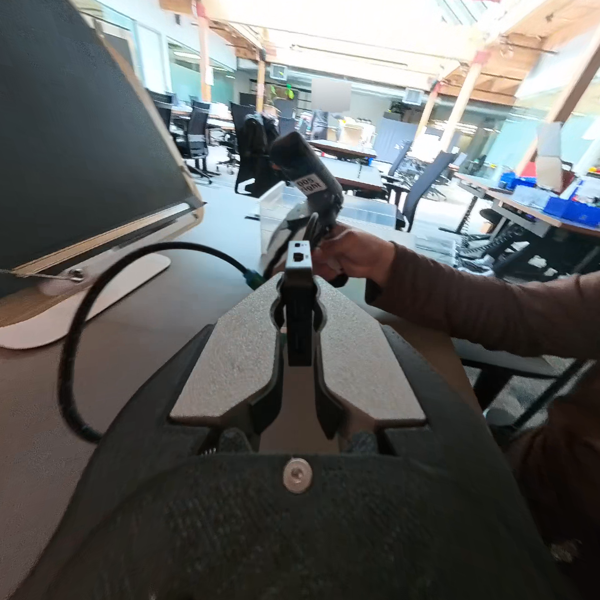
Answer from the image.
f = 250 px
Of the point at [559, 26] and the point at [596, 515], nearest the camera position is the point at [596, 515].
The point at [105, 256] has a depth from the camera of 23.0 cm.
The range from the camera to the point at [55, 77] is 23.9 cm.
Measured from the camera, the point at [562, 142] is 401.8 cm away.
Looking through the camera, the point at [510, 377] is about 48.9 cm away.
